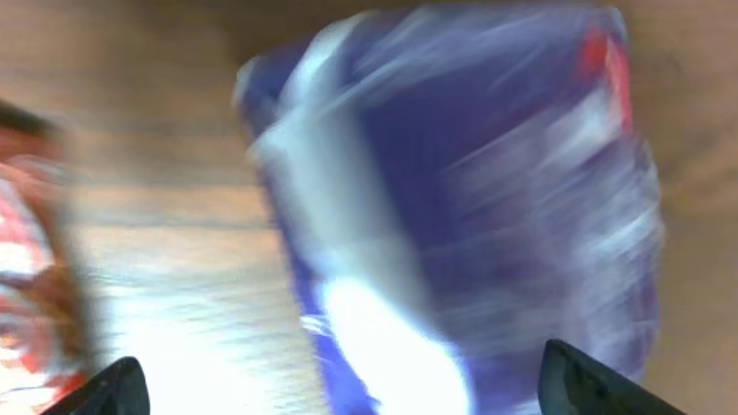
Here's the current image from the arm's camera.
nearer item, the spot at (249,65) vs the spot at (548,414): The spot at (548,414).
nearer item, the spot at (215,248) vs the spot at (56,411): The spot at (56,411).
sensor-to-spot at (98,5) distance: 6.0 inches.
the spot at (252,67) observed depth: 6.8 inches.
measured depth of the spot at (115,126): 6.3 inches.
